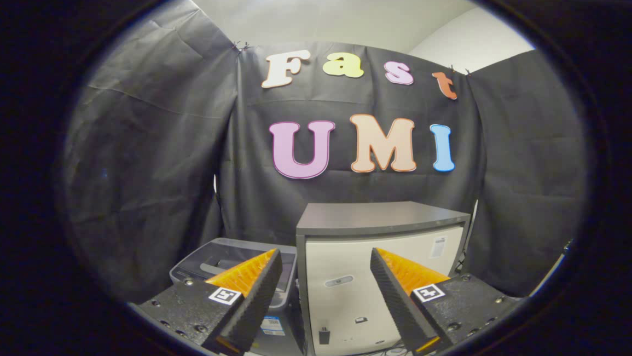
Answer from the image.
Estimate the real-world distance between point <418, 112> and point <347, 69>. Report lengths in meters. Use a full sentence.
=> Going straight from point <418, 112> to point <347, 69> covers 0.445 m.
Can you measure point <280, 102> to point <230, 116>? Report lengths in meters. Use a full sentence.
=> The actual distance between point <280, 102> and point <230, 116> is close to 0.263 m.
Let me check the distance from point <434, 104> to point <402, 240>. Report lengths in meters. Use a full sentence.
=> Point <434, 104> and point <402, 240> sit about 0.899 m from each other.
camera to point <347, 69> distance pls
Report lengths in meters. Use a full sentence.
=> The distance from the camera to point <347, 69> is 0.756 m.
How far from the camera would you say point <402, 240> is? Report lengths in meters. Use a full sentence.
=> Seen from the camera, point <402, 240> lies at a depth of 0.279 m.
